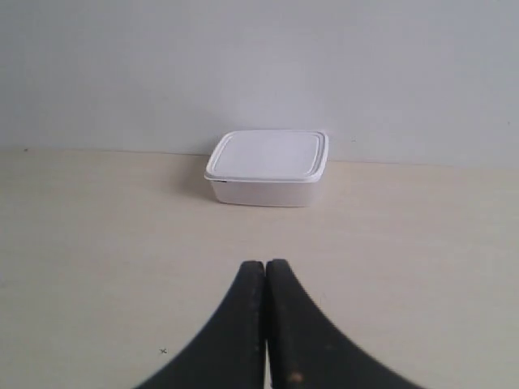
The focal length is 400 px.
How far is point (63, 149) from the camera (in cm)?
91.5
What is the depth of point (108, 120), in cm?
81.6
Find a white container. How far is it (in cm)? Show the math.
Location: (269, 167)
Endpoints: (206, 166), (324, 169)
Apparent span = √((324 − 206)² + (169 − 166)²) = 118 px
Physical span ≈ 19.4 cm
Distance = focal length × physical span ÷ apparent span = 400 × 19.4 ÷ 118 = 65.8 cm
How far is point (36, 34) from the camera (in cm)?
72.8
